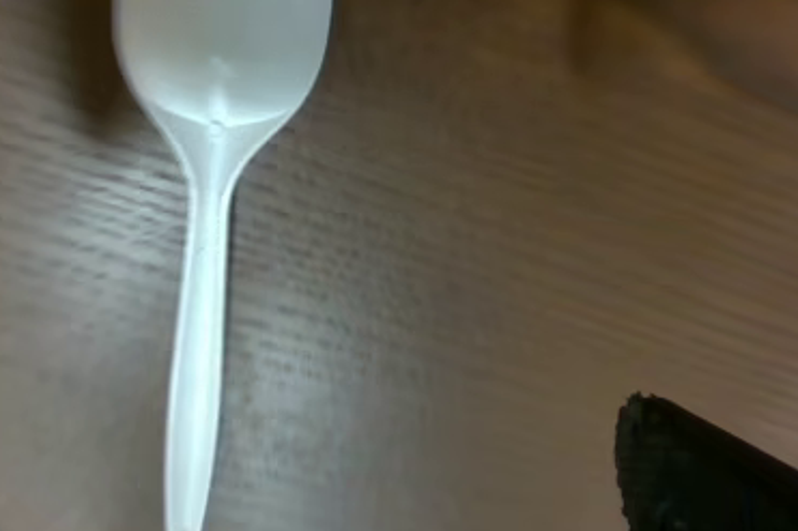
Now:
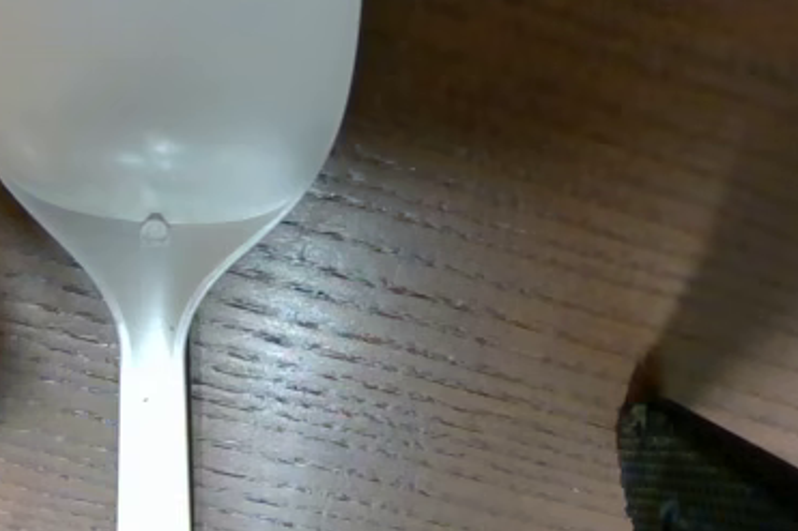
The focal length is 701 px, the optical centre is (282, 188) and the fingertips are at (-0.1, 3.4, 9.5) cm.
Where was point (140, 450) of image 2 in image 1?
[194, 289]
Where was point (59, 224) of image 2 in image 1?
[162, 117]
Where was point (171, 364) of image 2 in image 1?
[219, 219]
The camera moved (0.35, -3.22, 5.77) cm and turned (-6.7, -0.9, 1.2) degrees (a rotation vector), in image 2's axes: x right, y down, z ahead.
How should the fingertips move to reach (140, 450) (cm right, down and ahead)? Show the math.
Match in image 1: (194, 289)
Lens distortion: small
Without the rotation = (194, 289) rotated by (6.7, 0.9, -1.2) degrees = (207, 208)
Shift in y = 208 - 450 = -242 px
Pixels from centre = 208 - 188 = 20 px
Depth = (focal length × move down - pixels from centre × move ahead) / shift = (701 × (-3.22) - 20 × 5.77) / (-242) = (-2257.22 - 115.4) / (-242) = -2372.62 / (-242) = 9.8 cm
Right of the camera = (x - centre x) × depth / focal length = (140 - 282) × 9.8 / 701 = -2.0 cm
Down from the camera = (y - centre y) × depth / focal length = (450 - 188) × 9.8 / 701 = 3.7 cm
Offset = (right, down, depth) - fingertips = (-2.0, 3.7, 9.8) - (-0.1, 3.4, 9.5) = (-1.9, 0.3, 0.3) cm
Would the fingertips close on that exact spot? yes
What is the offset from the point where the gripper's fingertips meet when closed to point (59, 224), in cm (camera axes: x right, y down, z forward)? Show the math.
Match in image 1: (162, 117)
Lens distortion: small
Without the rotation = (162, 117) rotated by (6.7, 0.9, -1.2) degrees = (169, 36)
Shift in y = 36 - 224 = -188 px
Pixels from centre = 36 - 188 = -152 px
Depth = (focal length × move down - pixels from centre × move ahead) / shift = (701 × (-3.22) - (-152) × 5.77) / (-188) = (-2257.22 - (-877.04)) / (-188) = -1380.18 / (-188) = 7.3 cm
Right of the camera = (x - centre x) × depth / focal length = (59 - 282) × 7.3 / 701 = -2.3 cm
Down from the camera = (y - centre y) × depth / focal length = (224 - 188) × 7.3 / 701 = 0.4 cm
Offset = (right, down, depth) - fingertips = (-2.3, 0.4, 7.3) - (-0.1, 3.4, 9.5) = (-2.2, -3.0, -2.2) cm
Would the fingertips close on that exact spot? no
